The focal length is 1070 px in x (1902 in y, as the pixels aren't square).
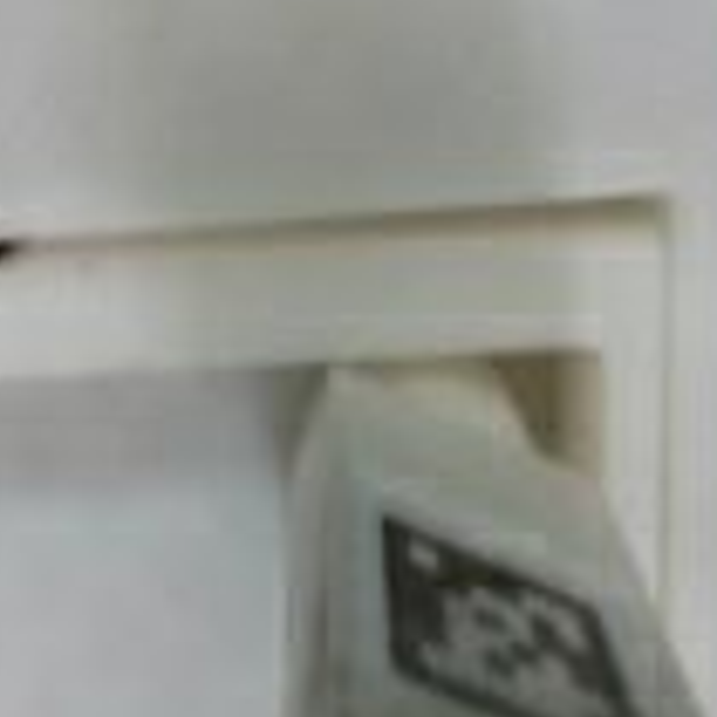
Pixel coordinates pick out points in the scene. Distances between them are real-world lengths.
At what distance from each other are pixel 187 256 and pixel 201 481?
3.3cm

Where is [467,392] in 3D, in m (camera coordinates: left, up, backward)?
(-0.012, -0.002, -0.119)

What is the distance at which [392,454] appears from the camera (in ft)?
0.346

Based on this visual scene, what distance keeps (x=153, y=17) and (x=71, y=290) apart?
0.018m

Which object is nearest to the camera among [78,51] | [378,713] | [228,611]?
[378,713]

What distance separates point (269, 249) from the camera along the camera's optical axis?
0.111 metres

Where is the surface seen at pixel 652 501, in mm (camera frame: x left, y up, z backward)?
(-32, -9, -115)

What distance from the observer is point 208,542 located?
14.1cm

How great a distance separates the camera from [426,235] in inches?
4.36

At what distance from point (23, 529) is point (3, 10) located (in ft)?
0.155

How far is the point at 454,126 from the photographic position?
10.9 cm

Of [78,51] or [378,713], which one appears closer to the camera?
[378,713]

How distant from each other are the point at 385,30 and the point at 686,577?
46 millimetres

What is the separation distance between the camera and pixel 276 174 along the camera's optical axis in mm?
110

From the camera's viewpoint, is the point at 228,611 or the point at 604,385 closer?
the point at 604,385

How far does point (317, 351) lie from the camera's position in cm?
11.2

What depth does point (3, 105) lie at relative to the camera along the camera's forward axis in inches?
4.27

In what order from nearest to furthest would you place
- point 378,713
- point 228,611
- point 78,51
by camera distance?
point 378,713 → point 78,51 → point 228,611

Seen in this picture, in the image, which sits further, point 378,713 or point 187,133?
point 187,133

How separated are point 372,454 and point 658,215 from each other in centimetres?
3.4

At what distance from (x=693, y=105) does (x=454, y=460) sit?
0.105 feet

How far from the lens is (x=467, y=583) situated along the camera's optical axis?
0.291 ft

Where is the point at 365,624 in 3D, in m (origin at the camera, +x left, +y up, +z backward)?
(-0.001, -0.011, -0.078)
